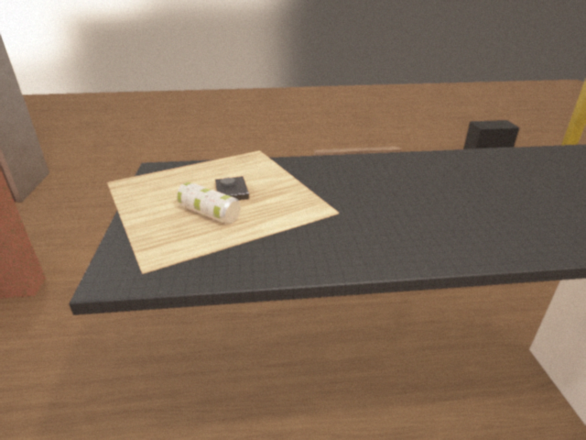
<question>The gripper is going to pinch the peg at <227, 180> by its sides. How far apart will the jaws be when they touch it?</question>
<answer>~3.3 centimeters</answer>
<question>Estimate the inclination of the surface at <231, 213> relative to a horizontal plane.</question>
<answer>~90 deg</answer>
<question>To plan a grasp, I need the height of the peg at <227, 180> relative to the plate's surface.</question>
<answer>~0.6 centimeters</answer>
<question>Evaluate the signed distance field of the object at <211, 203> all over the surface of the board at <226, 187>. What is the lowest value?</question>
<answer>~1.8 centimeters</answer>
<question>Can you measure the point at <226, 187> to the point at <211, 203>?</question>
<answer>~12.3 centimeters</answer>
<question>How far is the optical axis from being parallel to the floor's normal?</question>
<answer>~58 deg</answer>
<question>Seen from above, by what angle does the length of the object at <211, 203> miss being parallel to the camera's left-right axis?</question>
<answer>~34 deg</answer>
